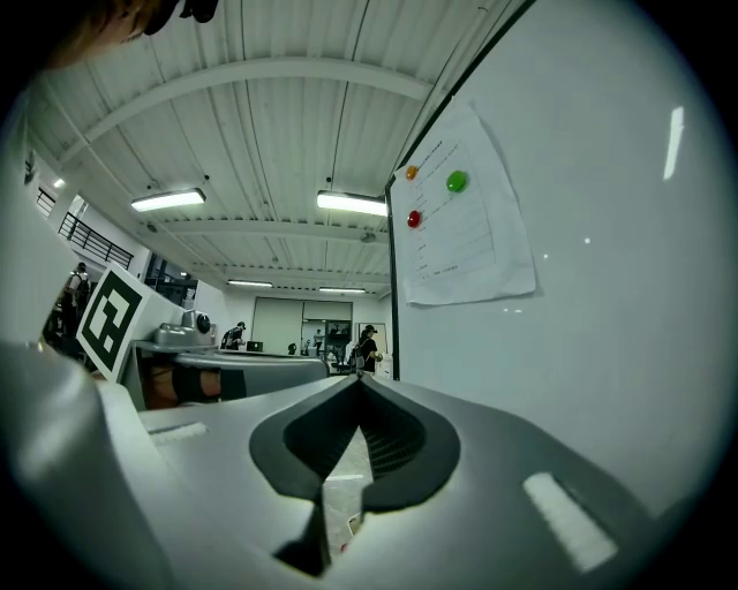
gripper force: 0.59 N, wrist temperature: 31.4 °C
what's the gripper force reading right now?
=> the gripper force is 0.59 N.
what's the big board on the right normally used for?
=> it's a whiteboard, normally used for writing and drawing on with dry-erase markers.
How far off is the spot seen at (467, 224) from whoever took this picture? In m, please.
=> 0.19 m
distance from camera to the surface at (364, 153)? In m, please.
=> 1.36 m
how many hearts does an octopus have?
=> three hearts
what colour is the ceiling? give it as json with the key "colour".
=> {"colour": "white"}
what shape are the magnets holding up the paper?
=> they're round.
